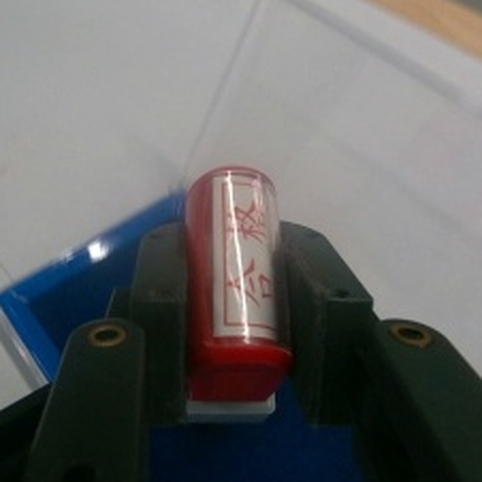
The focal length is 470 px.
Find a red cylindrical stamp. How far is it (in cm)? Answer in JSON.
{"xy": [237, 365], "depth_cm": 8.3}
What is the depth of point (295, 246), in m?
0.093
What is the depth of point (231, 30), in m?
0.294
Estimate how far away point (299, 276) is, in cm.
8.5
